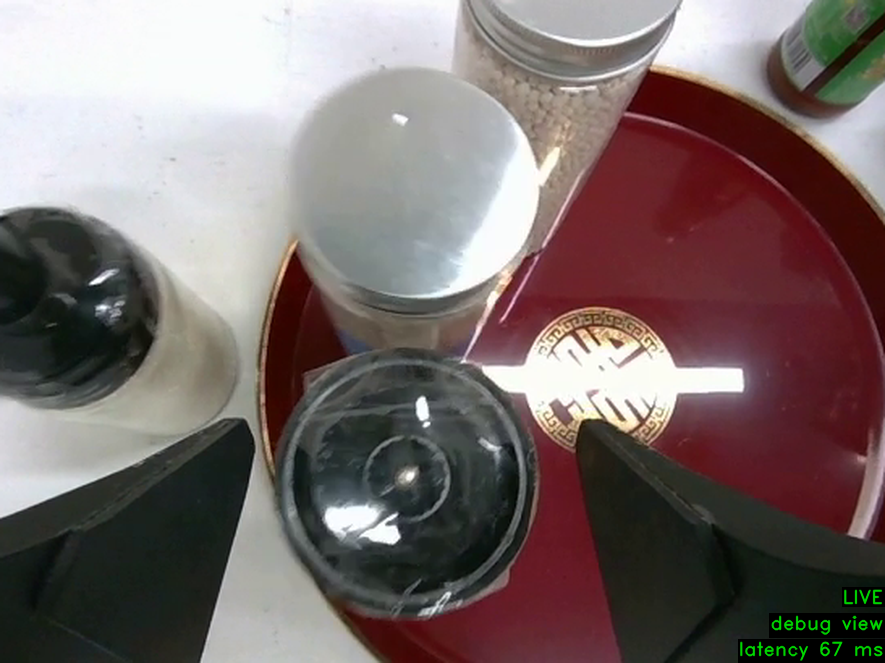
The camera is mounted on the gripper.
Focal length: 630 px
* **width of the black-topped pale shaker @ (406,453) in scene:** 6 cm
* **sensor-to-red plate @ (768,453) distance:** 29 cm
